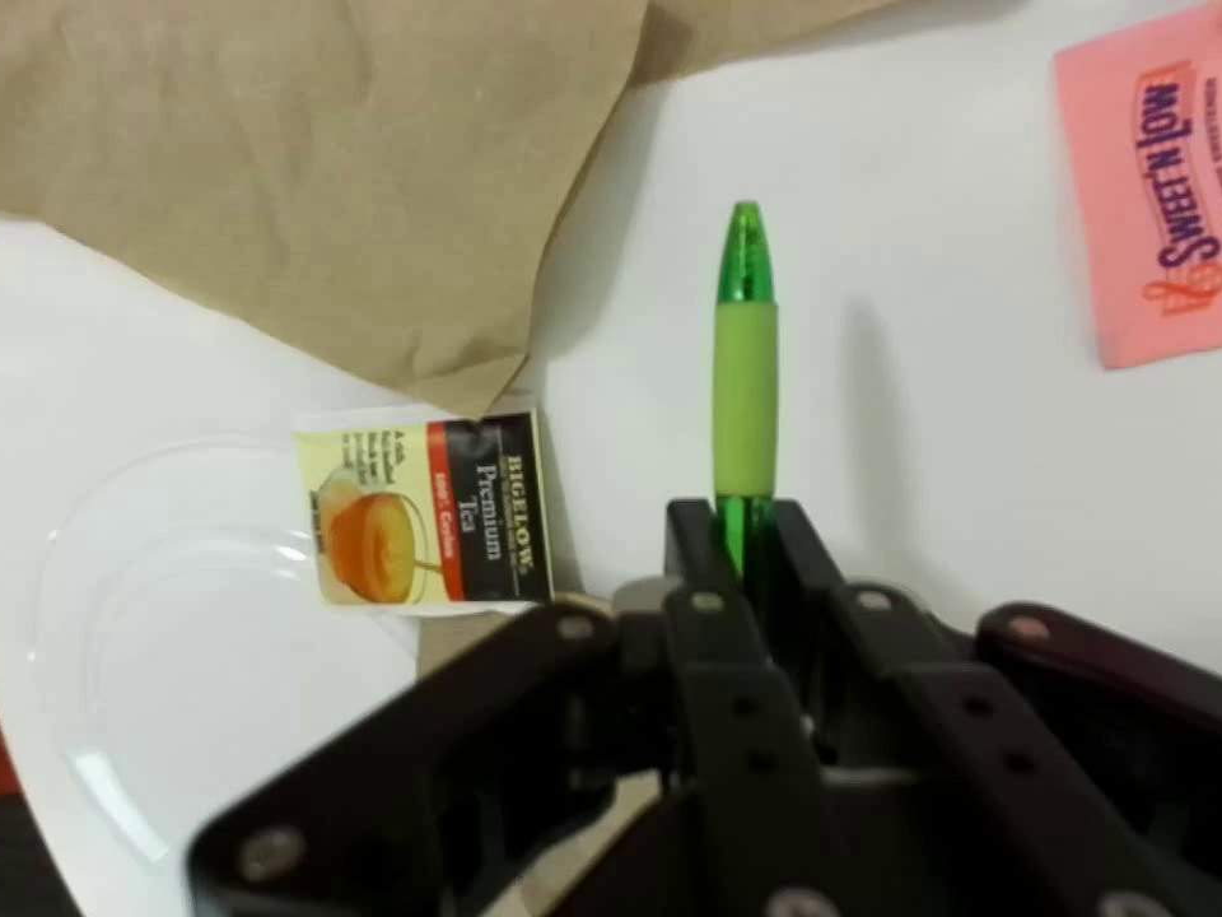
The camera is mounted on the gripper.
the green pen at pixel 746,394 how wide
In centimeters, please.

That'd be about 1.1 cm.

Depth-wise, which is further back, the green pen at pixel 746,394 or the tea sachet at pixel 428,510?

The tea sachet is more distant.

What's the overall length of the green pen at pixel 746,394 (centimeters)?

Estimated 6.2 cm.

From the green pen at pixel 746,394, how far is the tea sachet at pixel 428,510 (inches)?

Around 3.9 in, point to point.

